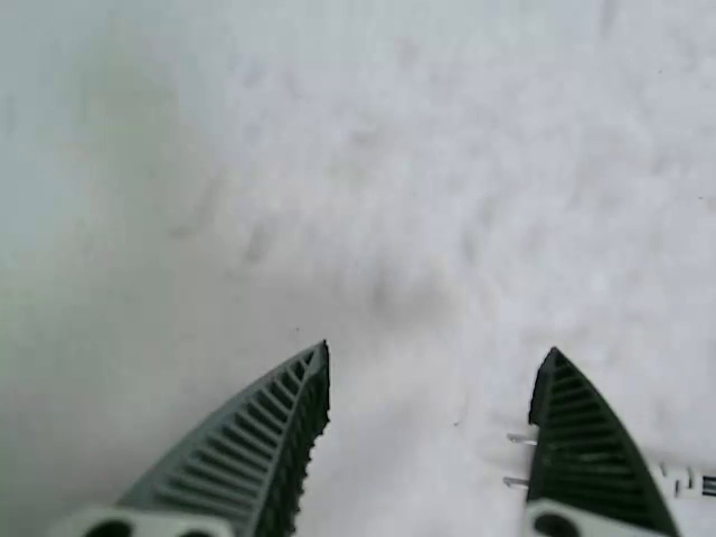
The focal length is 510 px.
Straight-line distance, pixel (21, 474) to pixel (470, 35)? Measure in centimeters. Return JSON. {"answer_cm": 18.8}
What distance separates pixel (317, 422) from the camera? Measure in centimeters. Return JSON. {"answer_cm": 11.1}
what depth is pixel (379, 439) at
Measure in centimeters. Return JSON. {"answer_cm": 14.4}
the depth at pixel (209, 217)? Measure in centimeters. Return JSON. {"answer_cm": 15.4}
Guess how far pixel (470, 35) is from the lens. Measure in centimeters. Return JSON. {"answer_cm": 15.0}
